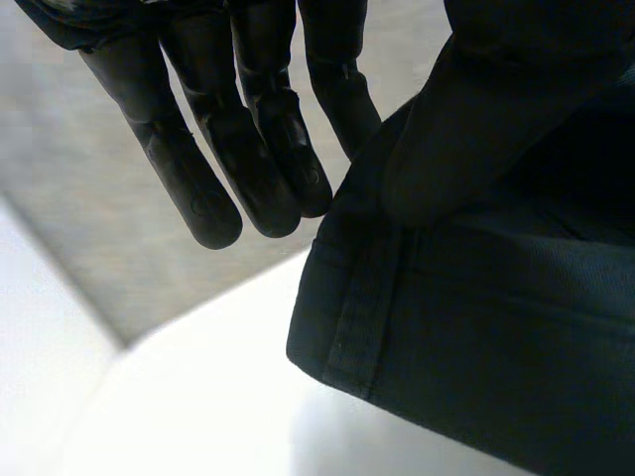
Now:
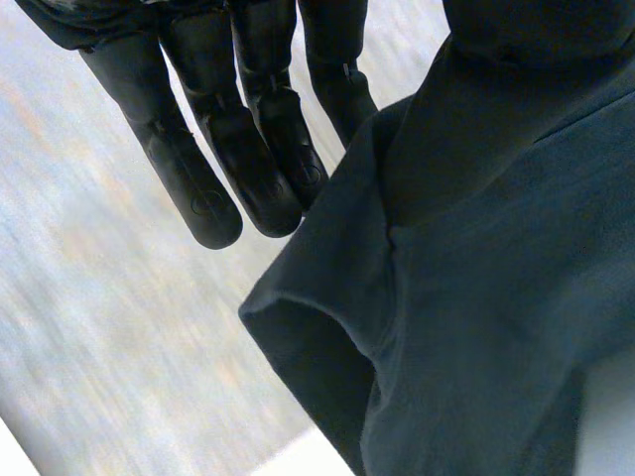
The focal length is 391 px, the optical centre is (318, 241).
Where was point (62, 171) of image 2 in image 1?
out of view
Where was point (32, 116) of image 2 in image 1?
out of view
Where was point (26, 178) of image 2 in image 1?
out of view
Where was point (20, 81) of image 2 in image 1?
out of view
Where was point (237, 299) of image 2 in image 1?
hidden
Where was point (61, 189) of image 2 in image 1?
out of view
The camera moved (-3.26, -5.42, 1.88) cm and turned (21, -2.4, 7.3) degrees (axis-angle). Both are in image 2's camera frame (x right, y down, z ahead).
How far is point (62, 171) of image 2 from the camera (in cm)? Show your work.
Same point in image 1: out of view, so can't triangulate
Depth ≈ 53.4 cm
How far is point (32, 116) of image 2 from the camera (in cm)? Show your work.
Same point in image 1: out of view, so can't triangulate
Depth ≈ 53.4 cm
